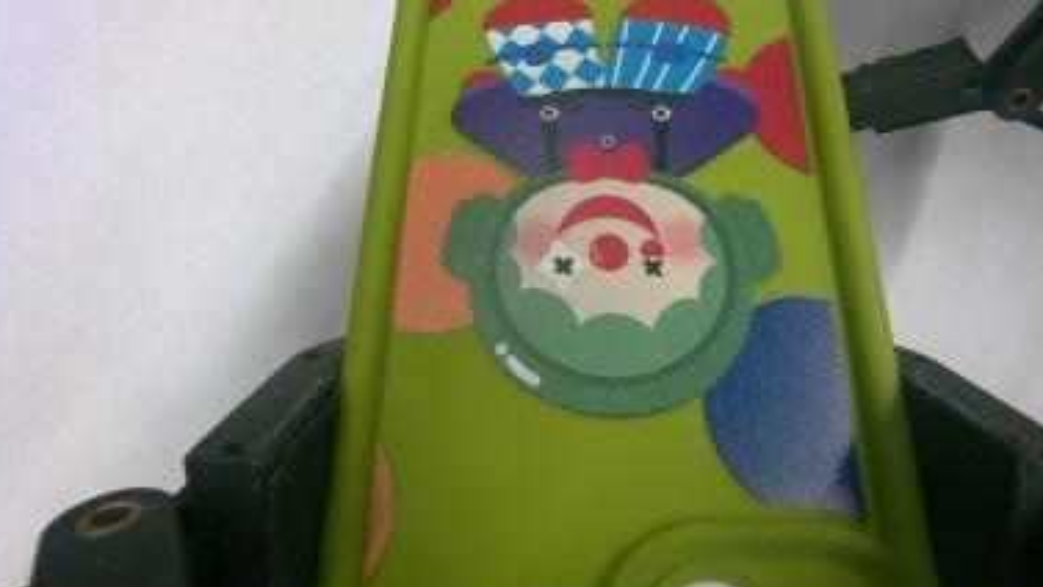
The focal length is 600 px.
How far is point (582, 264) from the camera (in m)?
0.079
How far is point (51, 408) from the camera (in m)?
0.160
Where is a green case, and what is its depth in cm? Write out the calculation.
Location: (626, 477)
Edges: (349, 332), (886, 332)
Span in pixels = 886 − 349 = 537 px
Actual span ≈ 6.8 cm
Distance from the camera = focal length × actual span ÷ span in pixels = 600 × 6.8 ÷ 537 = 7.6 cm
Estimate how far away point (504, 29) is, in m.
0.095
